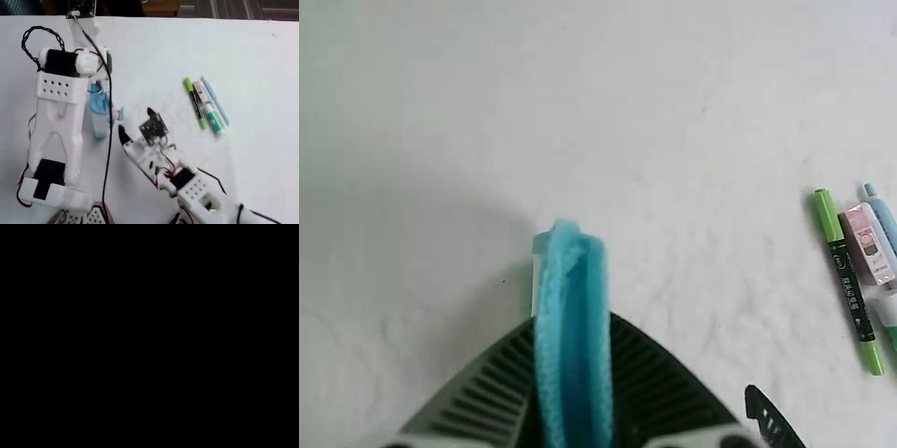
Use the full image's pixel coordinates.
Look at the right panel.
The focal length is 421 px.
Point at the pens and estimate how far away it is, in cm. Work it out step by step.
Location: (849, 281)
Edges: (818, 189), (879, 374)
Size in pixels = sqrt((879 - 818)^2 + (374 - 189)^2) = 195 px
Actual size ≈ 13.4 cm
Distance from the camera = focal length * actual size / size in pixels = 421 * 13.4 / 195 = 28.9 cm
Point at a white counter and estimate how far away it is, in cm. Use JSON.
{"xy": [580, 112], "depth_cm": 30.5}
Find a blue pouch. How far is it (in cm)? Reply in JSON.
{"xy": [572, 309], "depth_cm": 10.6}
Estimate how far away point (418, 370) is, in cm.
28.0
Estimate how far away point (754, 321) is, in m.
0.295
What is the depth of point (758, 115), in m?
0.313
